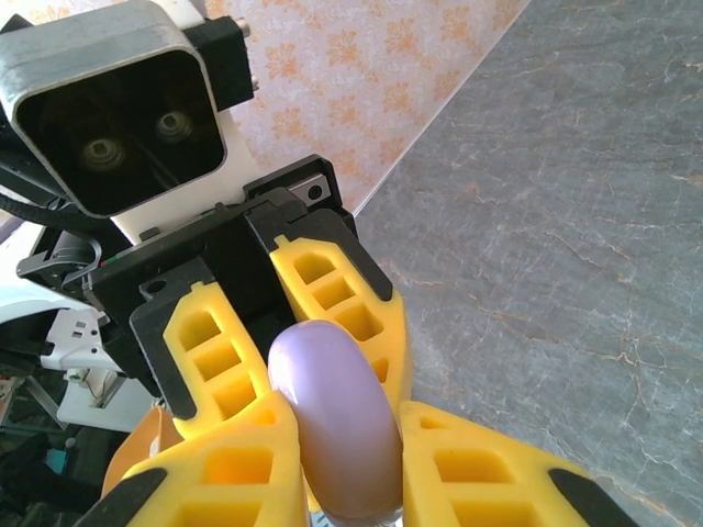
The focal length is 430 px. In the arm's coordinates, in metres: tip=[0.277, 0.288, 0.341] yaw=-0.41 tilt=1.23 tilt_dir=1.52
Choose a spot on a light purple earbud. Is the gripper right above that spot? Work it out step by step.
Light purple earbud: at (319, 367)
Going straight down, the gripper lands at: (357, 421)
Offset right in the image ≈ 0.006 m (as if seen from straight overhead; perspective puts the point's pixel left of the landing spot)
Offset up in the image ≈ 0.006 m
Image right, in the arm's axes = (cos(yaw), sin(yaw)) = (cos(-0.41), sin(-0.41)) = (0.917, -0.399)
Image up, in the arm's axes = (-sin(yaw), cos(yaw)) = (0.399, 0.917)
Move = offset right · image right + offset up · image up = 0.006 · (0.917, -0.399) + 0.006 · (0.399, 0.917) = (0.008, 0.003) m
Target = tip + move = (0.277, 0.288) + (0.008, 0.003) = (0.285, 0.291) m
Distance to move = √(0.008² + 0.003²) = 0.009 m
Lined up (within 0.02 m)? 0.009 < 0.02, so yes
